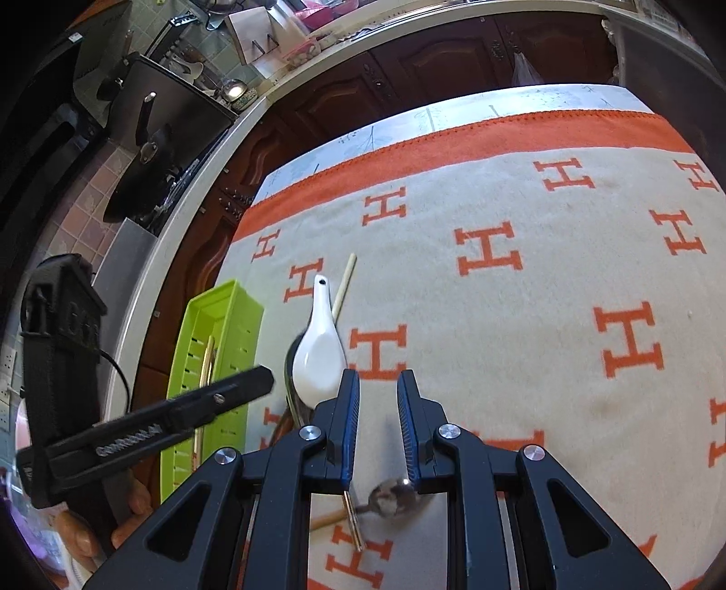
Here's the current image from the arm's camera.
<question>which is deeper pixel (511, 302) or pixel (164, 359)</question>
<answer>pixel (164, 359)</answer>
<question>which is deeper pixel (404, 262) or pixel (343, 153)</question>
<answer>pixel (343, 153)</answer>
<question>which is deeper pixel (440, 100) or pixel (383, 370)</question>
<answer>pixel (440, 100)</answer>
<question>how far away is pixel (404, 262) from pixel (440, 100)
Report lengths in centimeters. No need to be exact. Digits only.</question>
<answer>74</answer>
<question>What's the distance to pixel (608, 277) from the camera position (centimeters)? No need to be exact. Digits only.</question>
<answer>14</answer>
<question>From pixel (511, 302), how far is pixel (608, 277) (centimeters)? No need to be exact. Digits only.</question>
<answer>7</answer>
